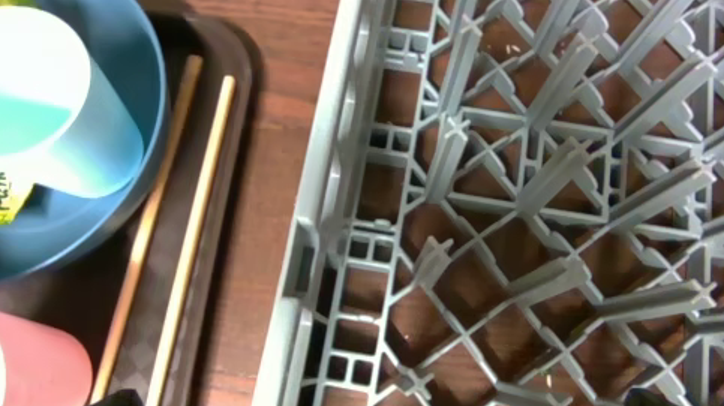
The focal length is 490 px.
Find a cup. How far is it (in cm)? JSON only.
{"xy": [20, 107], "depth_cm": 26.3}
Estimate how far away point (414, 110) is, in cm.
30.4
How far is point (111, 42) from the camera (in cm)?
28.3
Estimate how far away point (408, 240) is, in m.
0.286
